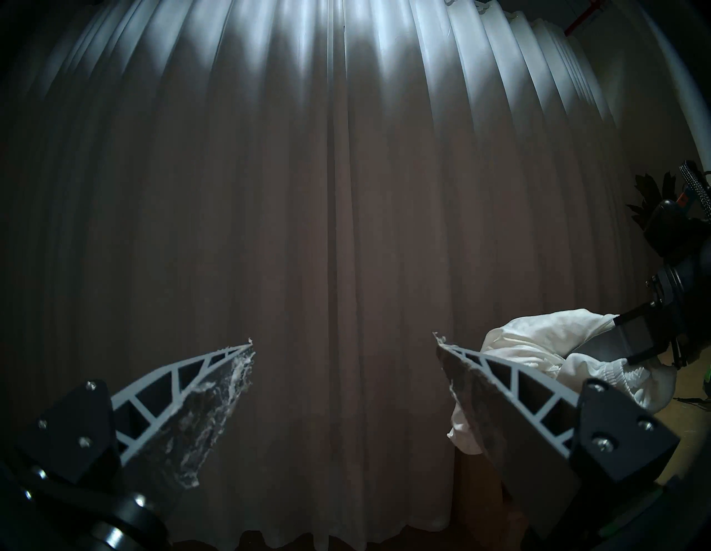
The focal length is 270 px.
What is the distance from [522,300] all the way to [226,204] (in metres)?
1.270

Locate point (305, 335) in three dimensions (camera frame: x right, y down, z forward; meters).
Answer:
(-0.160, 0.216, 0.934)

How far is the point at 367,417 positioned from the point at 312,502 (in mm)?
379

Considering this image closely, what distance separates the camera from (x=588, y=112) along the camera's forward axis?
133.8 cm

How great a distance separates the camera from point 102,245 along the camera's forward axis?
0.843 metres

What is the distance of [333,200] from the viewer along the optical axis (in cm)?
100.2

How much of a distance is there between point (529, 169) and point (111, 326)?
1.888m

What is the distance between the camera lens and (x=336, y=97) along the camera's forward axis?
1049 millimetres

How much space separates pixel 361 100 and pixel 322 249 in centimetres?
66.7

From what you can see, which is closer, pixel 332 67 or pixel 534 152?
pixel 332 67

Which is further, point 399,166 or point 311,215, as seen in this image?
point 399,166

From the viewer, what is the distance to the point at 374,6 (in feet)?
3.984

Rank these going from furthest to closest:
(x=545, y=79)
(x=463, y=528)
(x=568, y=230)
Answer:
(x=545, y=79) → (x=568, y=230) → (x=463, y=528)

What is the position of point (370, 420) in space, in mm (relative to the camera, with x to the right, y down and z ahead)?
(70, 519, 921)

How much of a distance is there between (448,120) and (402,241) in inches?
25.88

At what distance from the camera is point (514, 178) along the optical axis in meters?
1.180

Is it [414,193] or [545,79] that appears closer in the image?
[414,193]

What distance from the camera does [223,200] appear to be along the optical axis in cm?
94.3

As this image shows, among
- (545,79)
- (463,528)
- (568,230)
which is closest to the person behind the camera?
(463,528)

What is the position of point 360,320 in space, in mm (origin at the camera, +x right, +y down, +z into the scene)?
(35, 167, 961)

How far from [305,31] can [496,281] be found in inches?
56.62

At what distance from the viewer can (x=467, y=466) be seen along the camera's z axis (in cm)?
95.3

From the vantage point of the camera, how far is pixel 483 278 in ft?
3.634
